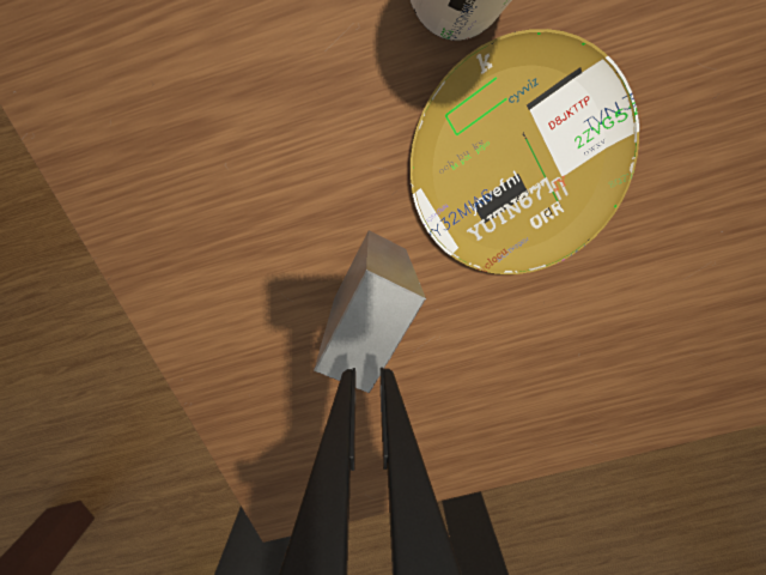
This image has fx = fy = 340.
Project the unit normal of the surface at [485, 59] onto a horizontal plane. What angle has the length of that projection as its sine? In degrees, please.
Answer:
30
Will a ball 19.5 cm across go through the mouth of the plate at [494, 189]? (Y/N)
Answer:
N.
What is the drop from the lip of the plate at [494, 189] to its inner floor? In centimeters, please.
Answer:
0.8
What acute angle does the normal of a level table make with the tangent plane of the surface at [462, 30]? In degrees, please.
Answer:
0
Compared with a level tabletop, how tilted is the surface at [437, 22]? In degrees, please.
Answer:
90
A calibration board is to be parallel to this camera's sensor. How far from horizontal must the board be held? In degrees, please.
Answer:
20
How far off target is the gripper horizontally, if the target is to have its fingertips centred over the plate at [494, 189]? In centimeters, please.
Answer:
11.1
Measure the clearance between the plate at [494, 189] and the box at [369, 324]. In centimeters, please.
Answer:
1.8
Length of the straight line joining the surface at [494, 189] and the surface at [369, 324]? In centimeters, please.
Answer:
12.6
